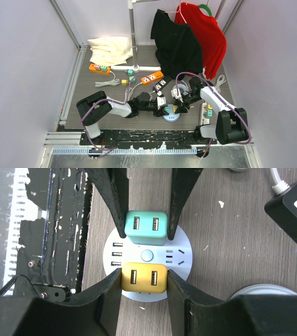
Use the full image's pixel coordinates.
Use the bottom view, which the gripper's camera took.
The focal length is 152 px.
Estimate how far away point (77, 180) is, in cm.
23.7
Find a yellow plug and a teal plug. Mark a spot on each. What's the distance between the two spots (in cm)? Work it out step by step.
Yellow plug: pixel (143, 277), depth ≈ 12.9 cm
Teal plug: pixel (146, 227), depth ≈ 13.9 cm
Offset across the image ≈ 4.4 cm
Depth offset = 13.9 - 12.9 = 1.0 cm
Total distance = sqrt(offset across the image^2 + depth offset^2) = sqrt(4.4^2 + 1.0^2) = 4.5 cm
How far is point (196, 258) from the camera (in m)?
0.211
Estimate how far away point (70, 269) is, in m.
0.234
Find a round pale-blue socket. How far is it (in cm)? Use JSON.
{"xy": [183, 245], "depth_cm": 18.2}
